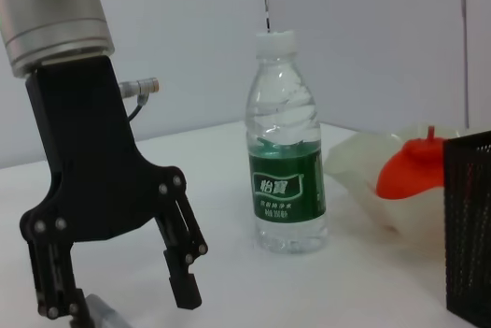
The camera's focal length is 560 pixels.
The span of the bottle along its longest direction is 174 mm.
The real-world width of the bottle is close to 57 mm.
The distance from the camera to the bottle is 434 mm.
